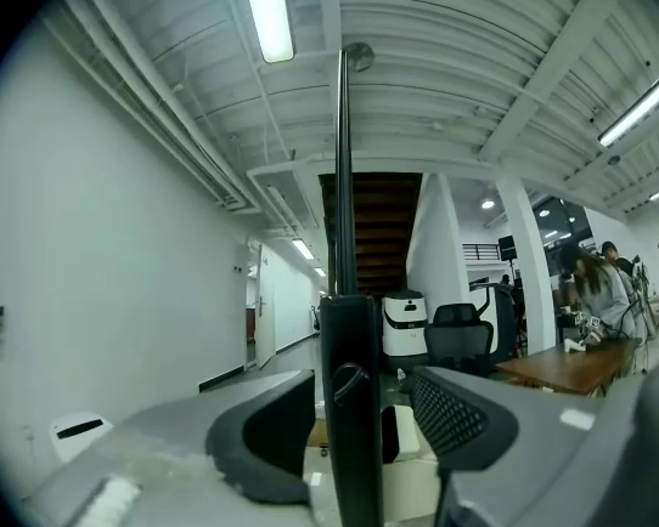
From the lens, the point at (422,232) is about 2.318 meters away.
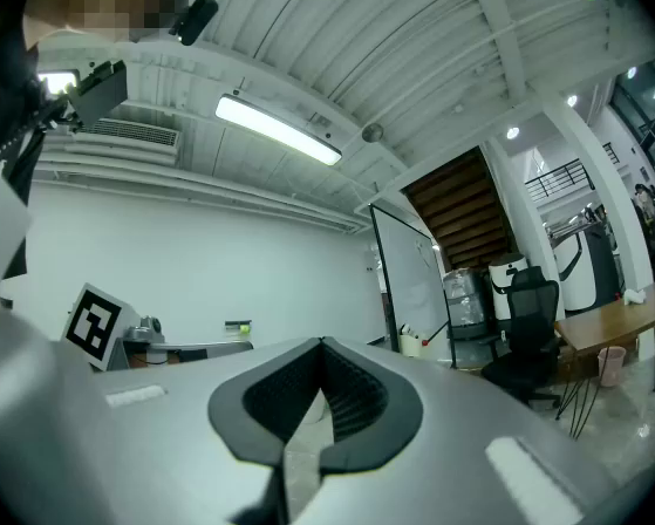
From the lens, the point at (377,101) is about 1.292 meters away.
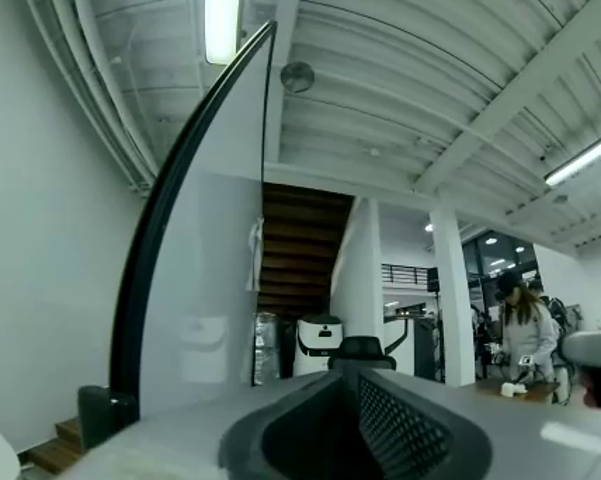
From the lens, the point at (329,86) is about 1.454 meters away.
